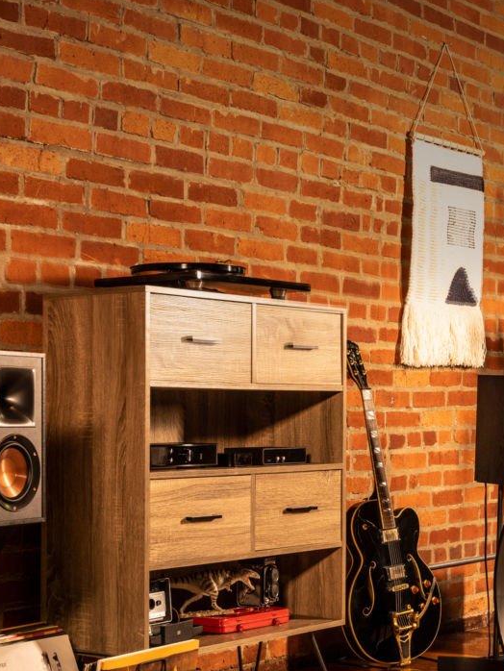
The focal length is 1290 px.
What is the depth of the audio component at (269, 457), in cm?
358.2
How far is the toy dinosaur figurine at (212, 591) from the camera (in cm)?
370.7
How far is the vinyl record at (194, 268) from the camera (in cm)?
332.8
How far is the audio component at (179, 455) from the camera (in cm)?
334.0
